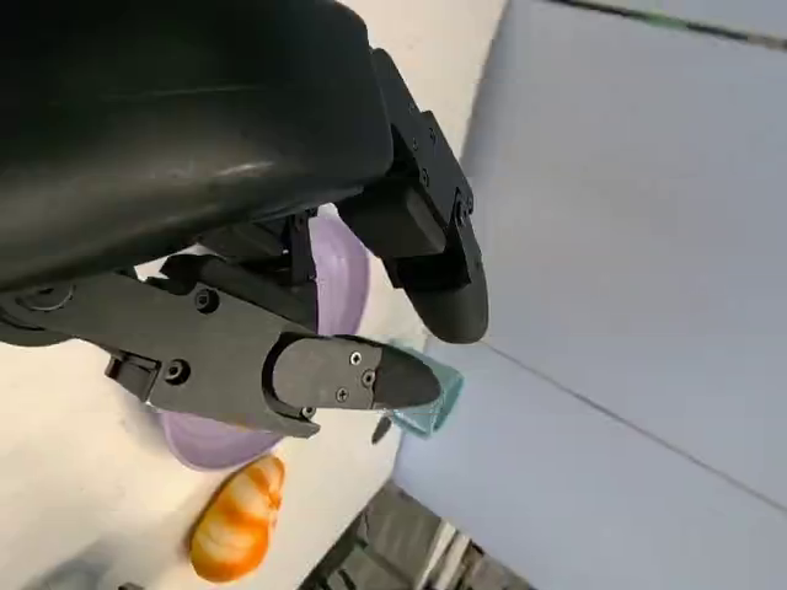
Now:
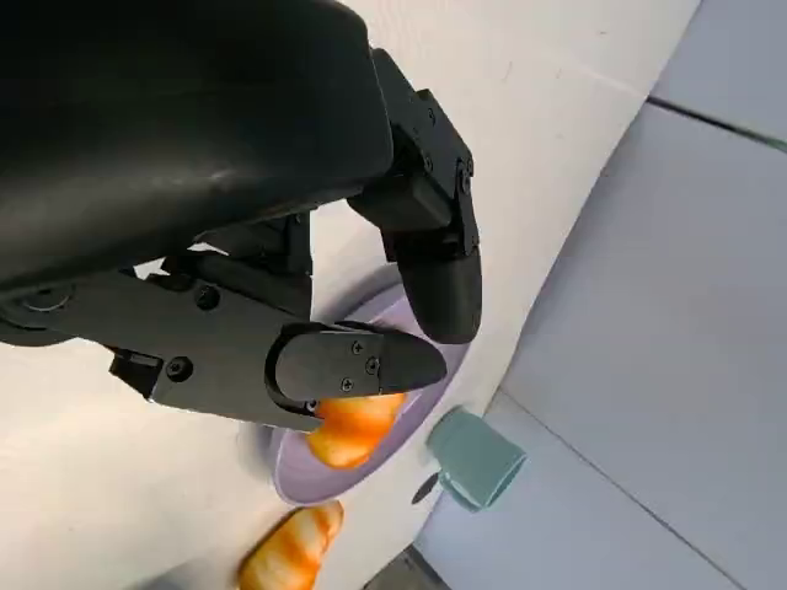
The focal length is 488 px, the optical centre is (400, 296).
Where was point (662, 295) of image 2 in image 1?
[560, 193]
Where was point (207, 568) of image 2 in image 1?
[145, 549]
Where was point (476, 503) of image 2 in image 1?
[424, 429]
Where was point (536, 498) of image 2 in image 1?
[488, 413]
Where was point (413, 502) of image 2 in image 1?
[373, 442]
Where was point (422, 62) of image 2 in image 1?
out of view
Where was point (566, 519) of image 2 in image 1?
[517, 426]
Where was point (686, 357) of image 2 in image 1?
[593, 249]
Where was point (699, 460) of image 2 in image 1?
[621, 345]
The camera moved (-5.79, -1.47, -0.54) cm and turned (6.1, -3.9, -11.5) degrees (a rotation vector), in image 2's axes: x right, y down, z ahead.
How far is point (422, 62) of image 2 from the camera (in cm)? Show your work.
In image 1: out of view, so can't triangulate
Depth ≈ 22.2 cm
